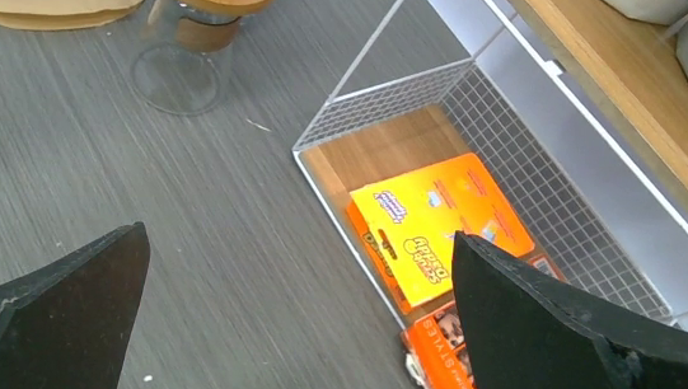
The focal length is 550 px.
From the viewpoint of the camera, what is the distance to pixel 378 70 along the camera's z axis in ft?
2.009

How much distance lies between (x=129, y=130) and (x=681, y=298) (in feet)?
1.985

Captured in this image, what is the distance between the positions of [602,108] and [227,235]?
11.09 inches

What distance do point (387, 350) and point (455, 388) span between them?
0.061 meters

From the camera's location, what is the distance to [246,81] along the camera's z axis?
0.523 meters

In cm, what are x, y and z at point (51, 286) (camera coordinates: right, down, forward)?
(-5.2, 1.6, 9.4)

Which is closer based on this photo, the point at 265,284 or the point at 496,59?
the point at 265,284

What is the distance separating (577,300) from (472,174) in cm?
42.1

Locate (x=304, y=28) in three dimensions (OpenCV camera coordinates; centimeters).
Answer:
(-4.4, -18.1, 59.4)

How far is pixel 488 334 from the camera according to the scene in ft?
0.398

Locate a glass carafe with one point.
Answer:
(174, 62)

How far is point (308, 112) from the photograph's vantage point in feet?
1.765

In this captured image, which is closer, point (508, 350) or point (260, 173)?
point (508, 350)

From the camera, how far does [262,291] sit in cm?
43.0

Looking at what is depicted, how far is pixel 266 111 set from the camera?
0.517 m

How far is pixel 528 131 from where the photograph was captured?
0.552 metres

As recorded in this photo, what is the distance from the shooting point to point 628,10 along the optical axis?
34.7 cm

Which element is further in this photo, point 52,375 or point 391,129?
point 391,129
